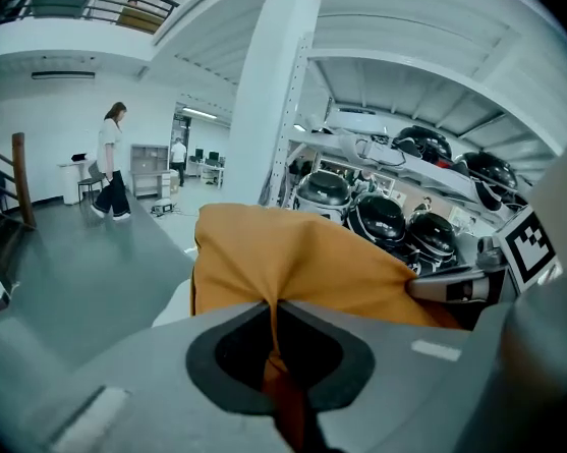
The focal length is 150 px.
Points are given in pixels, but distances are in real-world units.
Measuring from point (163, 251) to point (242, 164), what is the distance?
136.4 cm

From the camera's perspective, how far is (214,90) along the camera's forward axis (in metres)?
2.741

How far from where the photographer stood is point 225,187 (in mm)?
767

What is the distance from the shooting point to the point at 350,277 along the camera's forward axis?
13.6cm

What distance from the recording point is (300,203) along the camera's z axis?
0.768m

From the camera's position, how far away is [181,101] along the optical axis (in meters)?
2.846

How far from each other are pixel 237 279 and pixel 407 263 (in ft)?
2.364

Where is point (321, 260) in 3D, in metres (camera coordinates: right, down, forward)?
(0.033, 0.029, 0.131)

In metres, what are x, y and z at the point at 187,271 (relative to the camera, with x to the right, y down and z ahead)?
(-0.871, 0.418, 1.225)

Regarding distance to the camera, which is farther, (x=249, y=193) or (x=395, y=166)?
(x=249, y=193)

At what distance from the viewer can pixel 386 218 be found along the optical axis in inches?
25.43

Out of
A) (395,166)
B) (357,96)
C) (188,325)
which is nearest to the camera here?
(188,325)

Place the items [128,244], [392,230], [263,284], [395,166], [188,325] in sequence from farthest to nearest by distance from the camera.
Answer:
[128,244]
[392,230]
[395,166]
[263,284]
[188,325]

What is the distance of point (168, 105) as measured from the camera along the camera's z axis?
2.388 m

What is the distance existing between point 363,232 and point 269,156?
55.7cm

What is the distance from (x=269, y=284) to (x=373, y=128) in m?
0.740

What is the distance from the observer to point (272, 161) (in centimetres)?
71.0

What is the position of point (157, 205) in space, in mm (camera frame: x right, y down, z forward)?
(-2422, -411, 2390)

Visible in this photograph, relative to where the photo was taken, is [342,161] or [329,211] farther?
[342,161]

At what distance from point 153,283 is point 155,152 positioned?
3335 mm

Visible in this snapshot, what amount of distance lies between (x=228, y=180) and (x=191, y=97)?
464.4cm

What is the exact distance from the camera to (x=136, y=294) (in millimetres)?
807

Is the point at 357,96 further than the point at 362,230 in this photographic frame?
Yes
